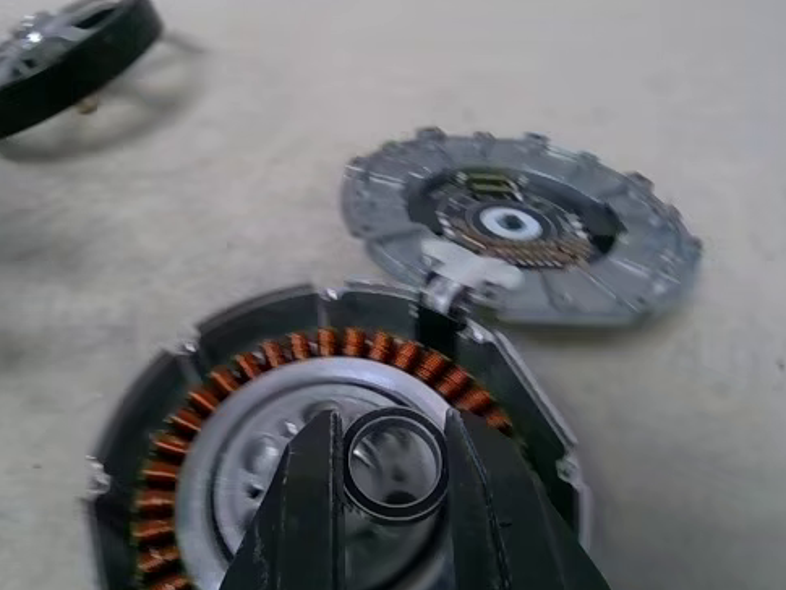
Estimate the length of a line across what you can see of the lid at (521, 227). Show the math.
Physical span: about 9.1 cm
Edges: (349, 163), (691, 291)
Span in pixels = sqrt((691 - 349)^2 + (291 - 163)^2) = 365 px
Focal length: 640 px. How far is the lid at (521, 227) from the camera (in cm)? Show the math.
Depth = focal length * physical span / span in pixels = 640 * 9.1 / 365 = 16.0 cm
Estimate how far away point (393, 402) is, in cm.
12.3
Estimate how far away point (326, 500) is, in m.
0.08
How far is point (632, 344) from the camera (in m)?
0.15
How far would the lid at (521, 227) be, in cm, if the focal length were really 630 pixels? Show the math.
Depth = focal length * physical span / span in pixels = 630 * 9.1 / 365 = 15.7 cm
